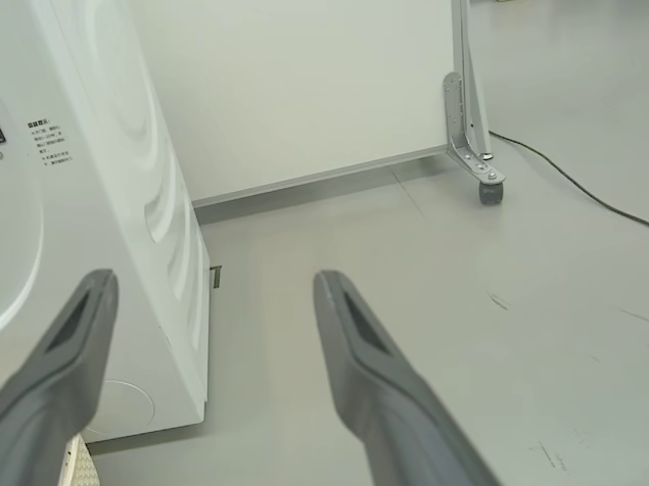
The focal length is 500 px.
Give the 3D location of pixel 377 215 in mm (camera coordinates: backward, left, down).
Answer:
(-1088, -102, -55)

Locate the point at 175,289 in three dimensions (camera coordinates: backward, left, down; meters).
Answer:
(-0.656, 0.199, 0.061)

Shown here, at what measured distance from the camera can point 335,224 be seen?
1.088 metres

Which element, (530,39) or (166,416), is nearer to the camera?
(166,416)

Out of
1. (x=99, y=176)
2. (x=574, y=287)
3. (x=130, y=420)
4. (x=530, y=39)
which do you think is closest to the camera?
(x=99, y=176)

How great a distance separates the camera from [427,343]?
72.6cm

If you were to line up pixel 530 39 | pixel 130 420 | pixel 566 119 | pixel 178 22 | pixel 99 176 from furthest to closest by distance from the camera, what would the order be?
pixel 530 39 > pixel 566 119 > pixel 178 22 > pixel 130 420 > pixel 99 176

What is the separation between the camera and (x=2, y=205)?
1.527 ft

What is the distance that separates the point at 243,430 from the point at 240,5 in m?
0.796

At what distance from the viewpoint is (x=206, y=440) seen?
619 mm

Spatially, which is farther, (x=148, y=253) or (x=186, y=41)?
(x=186, y=41)

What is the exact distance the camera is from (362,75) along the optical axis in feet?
3.608

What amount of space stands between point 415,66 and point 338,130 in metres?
0.190

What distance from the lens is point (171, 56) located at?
39.46 inches

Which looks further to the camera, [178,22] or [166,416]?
[178,22]

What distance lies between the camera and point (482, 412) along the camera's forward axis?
60.6 cm

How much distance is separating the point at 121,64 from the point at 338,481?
0.586m

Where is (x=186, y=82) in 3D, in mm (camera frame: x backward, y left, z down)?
(-1028, 283, -336)

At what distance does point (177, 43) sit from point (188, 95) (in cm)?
10.2

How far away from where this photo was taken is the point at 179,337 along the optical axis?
61.5cm

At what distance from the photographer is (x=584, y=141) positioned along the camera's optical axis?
120.2 cm

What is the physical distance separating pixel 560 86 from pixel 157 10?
1094 mm

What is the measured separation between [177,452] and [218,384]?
0.129 m
